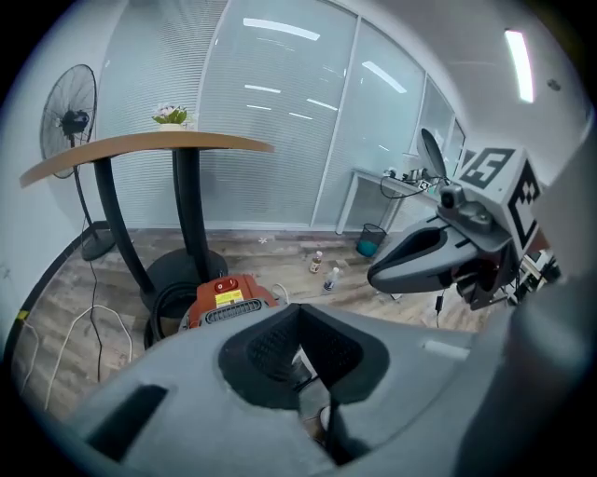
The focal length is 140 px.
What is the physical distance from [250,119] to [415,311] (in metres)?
1.892

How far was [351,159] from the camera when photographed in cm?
123.5

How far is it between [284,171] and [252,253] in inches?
28.84

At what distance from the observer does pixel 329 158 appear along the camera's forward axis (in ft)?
3.852

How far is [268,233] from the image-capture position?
4.425 feet

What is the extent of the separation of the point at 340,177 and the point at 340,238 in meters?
0.657

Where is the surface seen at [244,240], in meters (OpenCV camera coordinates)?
(-0.465, 0.054, 1.179)

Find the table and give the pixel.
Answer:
[149,144]

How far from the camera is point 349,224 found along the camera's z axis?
1688 mm

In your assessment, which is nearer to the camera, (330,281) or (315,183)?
(330,281)

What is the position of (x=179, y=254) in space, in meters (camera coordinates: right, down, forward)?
(-0.866, 0.148, 0.844)

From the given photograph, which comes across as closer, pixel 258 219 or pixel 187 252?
pixel 187 252

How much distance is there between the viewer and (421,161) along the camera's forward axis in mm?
886

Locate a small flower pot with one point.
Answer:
(172,114)

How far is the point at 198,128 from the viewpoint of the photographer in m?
0.745

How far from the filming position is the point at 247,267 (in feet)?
3.046

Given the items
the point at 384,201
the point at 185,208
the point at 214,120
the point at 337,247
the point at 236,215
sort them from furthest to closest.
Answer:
1. the point at 384,201
2. the point at 337,247
3. the point at 236,215
4. the point at 214,120
5. the point at 185,208

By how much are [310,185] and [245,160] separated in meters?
0.609

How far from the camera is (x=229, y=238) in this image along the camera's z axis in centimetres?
115.6
